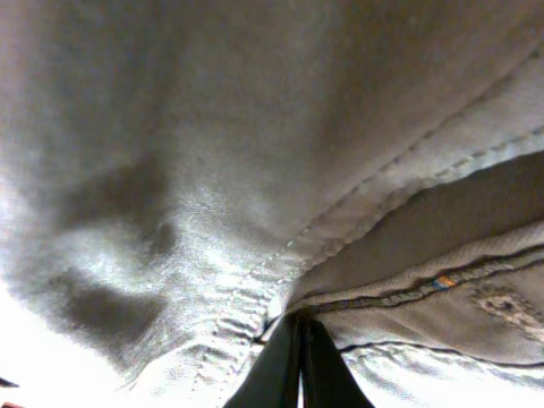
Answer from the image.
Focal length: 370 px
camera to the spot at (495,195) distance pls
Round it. ~7 centimeters
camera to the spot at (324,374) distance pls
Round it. ~6 centimeters
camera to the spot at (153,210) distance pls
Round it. ~10 centimeters
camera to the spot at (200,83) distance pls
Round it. ~7 centimeters
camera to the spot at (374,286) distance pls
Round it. ~9 centimeters
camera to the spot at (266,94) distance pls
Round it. ~7 centimeters
